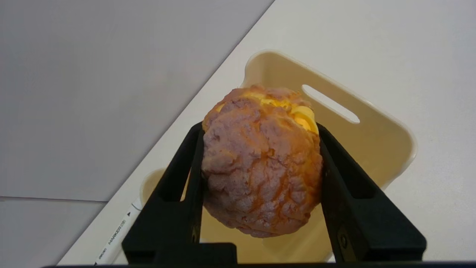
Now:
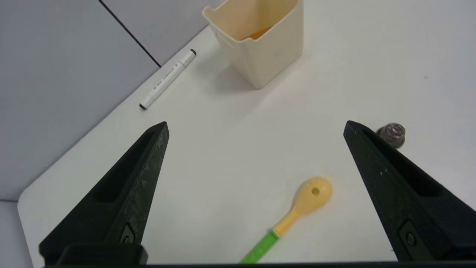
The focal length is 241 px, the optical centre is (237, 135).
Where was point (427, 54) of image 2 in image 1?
out of view
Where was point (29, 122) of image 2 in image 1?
out of view
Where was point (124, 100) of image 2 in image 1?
out of view
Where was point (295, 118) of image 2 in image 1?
out of view
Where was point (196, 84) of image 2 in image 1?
hidden
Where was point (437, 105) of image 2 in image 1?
out of view
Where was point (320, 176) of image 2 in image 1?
out of view
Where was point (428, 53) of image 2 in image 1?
out of view
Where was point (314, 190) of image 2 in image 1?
out of view
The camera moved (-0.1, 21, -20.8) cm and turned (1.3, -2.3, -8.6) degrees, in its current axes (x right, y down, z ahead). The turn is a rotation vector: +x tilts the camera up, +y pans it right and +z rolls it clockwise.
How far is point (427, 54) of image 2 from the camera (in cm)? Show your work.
In image 1: out of view, so can't triangulate
Estimated depth: about 35.7 cm
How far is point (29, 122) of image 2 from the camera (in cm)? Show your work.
In image 1: out of view, so can't triangulate
Estimated depth: about 41.0 cm
